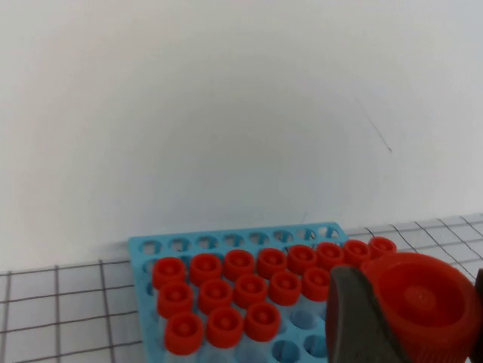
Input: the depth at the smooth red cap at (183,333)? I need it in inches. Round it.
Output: The depth is 14 inches.
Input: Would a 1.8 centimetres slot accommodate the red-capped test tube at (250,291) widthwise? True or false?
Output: False
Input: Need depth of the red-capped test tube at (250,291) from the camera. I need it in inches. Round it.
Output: 15 inches, roughly.
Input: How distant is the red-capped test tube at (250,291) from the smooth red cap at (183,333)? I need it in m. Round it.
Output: My estimate is 0.07 metres.
